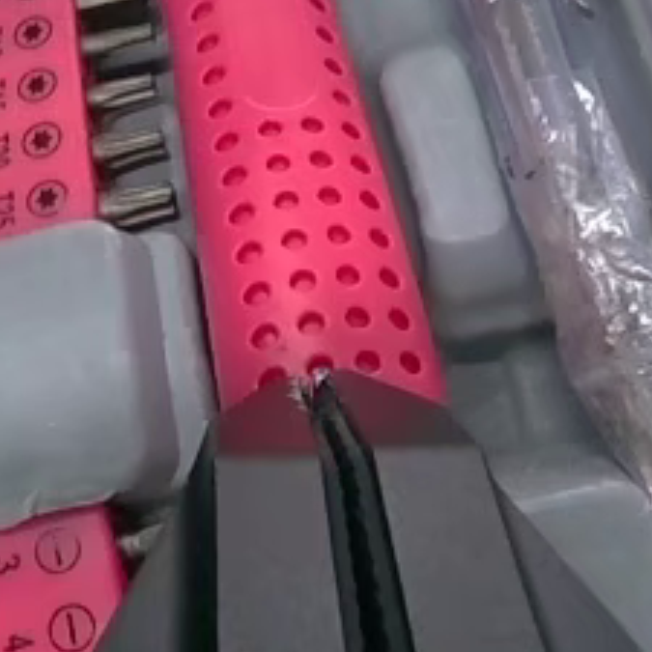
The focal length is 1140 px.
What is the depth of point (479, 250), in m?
0.122
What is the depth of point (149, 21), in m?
0.143
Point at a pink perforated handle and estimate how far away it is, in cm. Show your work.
Position in the image: (270, 102)
Edge pixels: (185, 135), (365, 104)
Span in pixels = √((365 - 185)² + (135 - 104)²) = 183 px
Actual span ≈ 2.0 cm
Depth = focal length · actual span / span in pixels = 1140 · 2.0 / 183 = 12.5 cm
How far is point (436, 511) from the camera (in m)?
0.073
